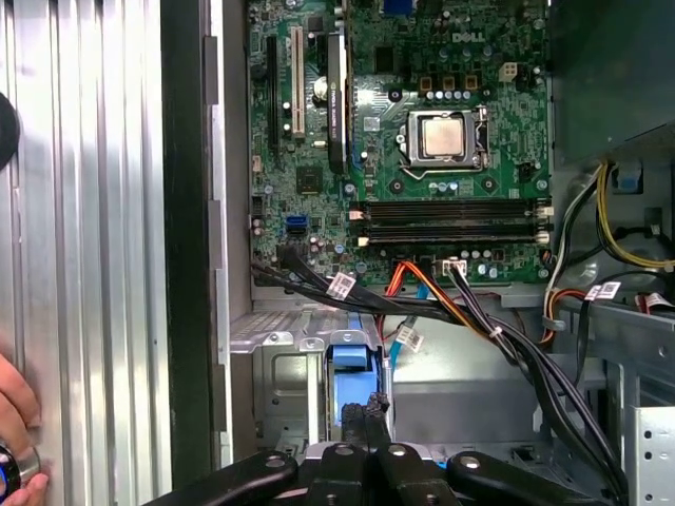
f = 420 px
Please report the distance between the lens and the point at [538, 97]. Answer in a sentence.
The point at [538, 97] lies at roughly 13.3 inches from the camera.
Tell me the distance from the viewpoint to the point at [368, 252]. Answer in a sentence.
The distance from the camera to the point at [368, 252] is 13.4 inches.
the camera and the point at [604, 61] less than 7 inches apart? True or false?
false
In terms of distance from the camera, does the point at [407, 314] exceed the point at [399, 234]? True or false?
false
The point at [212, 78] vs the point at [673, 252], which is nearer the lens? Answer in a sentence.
Looking at the point at [212, 78] and the point at [673, 252], what sits nearer the lens is the point at [212, 78].
